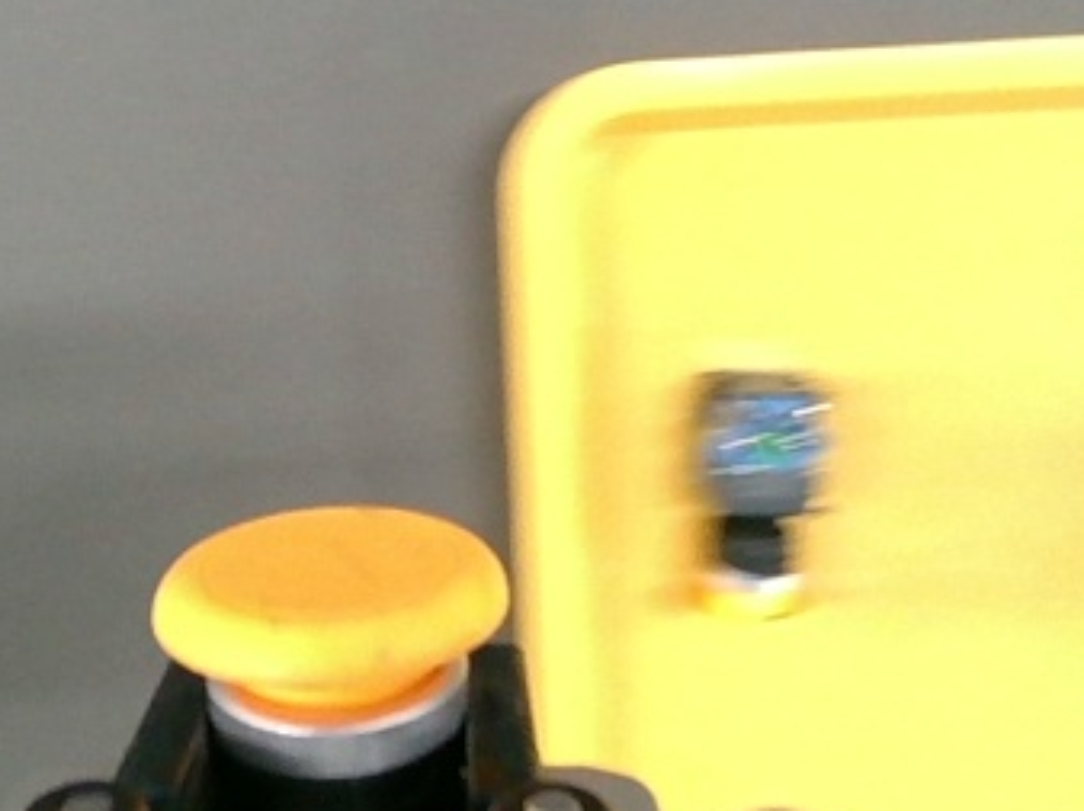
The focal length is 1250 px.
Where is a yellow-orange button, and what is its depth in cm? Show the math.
Location: (325, 610)
Edges: (155, 613), (501, 613)
Size in pixels = 501 - 155 = 346 px
True size ≈ 3.7 cm
Distance = focal length * true size / size in pixels = 1250 * 3.7 / 346 = 13.4 cm
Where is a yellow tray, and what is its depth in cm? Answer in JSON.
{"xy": [1082, 277], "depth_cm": 39.6}
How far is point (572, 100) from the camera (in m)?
0.354
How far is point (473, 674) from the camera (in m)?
0.147
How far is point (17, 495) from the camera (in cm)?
42.3
